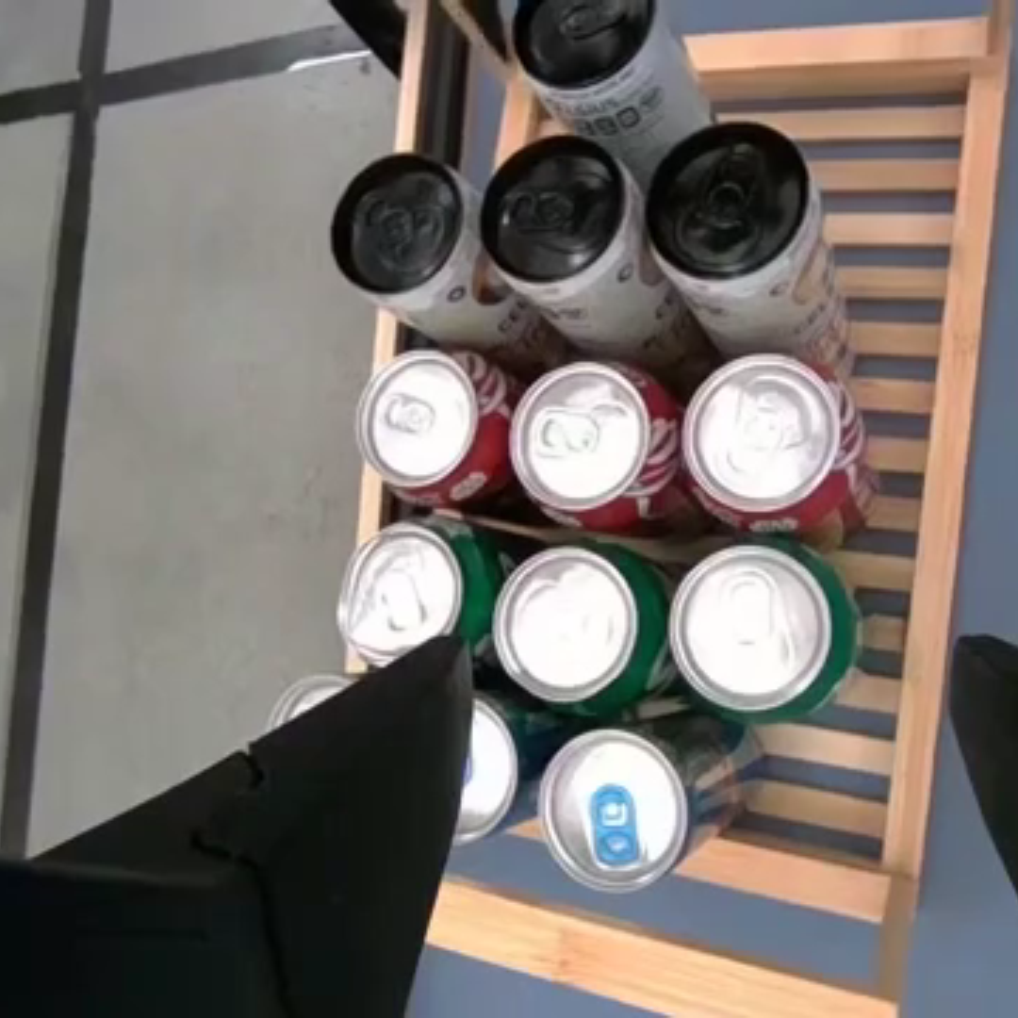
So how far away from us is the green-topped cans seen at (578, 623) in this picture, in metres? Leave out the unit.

0.318

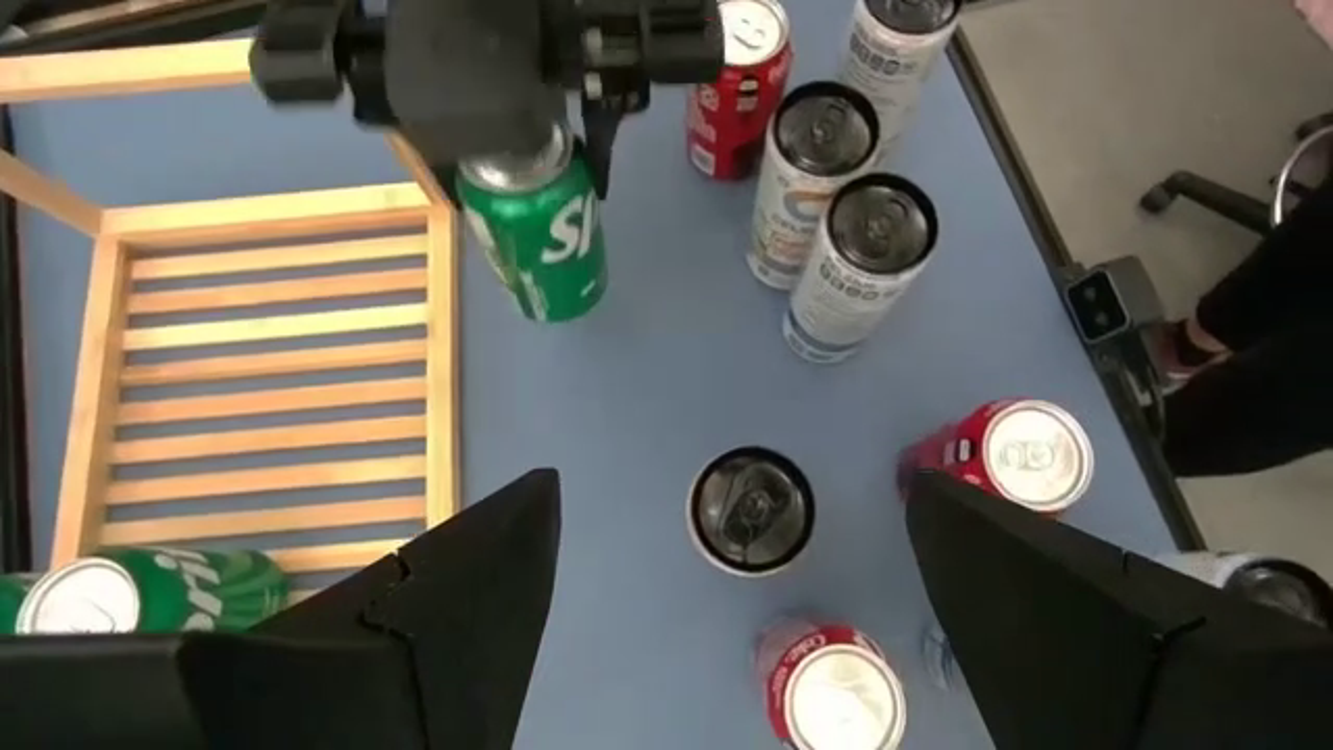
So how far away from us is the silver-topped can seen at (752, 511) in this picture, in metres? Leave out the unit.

0.297

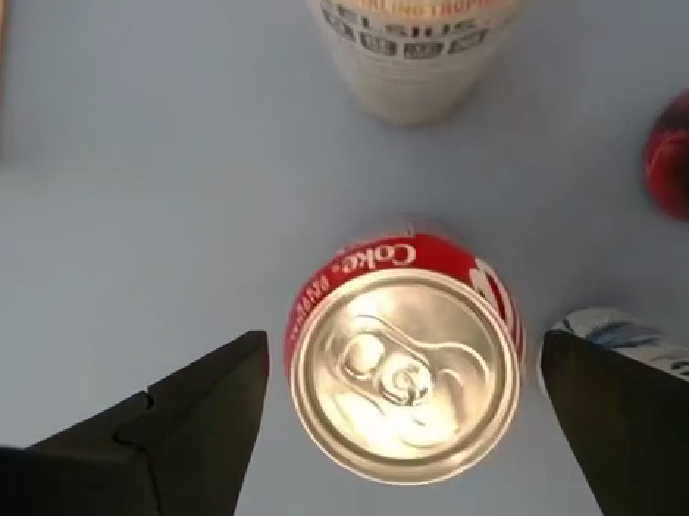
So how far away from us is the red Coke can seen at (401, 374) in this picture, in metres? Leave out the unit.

0.106

